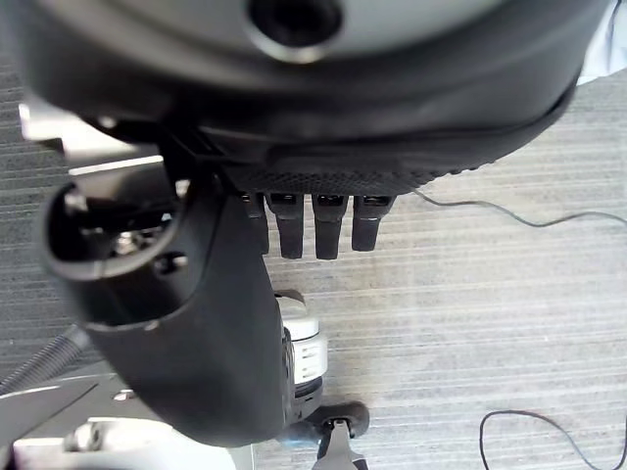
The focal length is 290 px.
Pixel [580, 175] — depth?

599 mm

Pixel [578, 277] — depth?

595 mm

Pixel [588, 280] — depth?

594 mm

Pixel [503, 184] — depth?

605 mm

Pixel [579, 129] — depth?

605 mm

